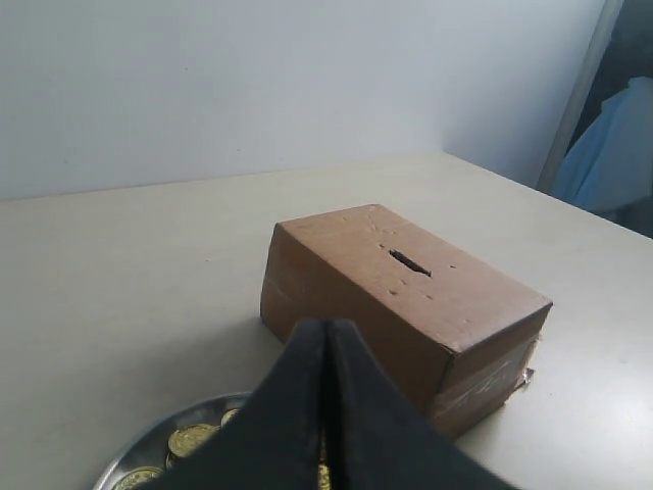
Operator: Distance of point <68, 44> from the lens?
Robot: 59 centimetres
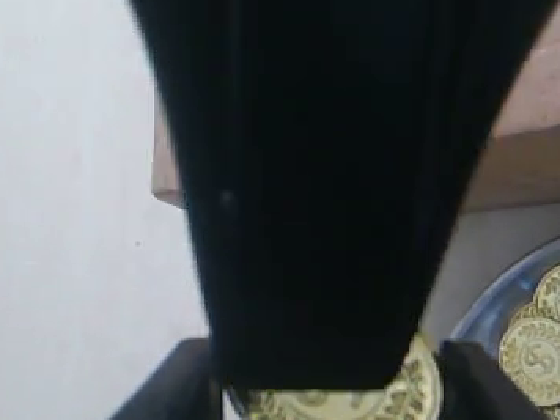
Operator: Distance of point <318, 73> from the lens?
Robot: 7 centimetres
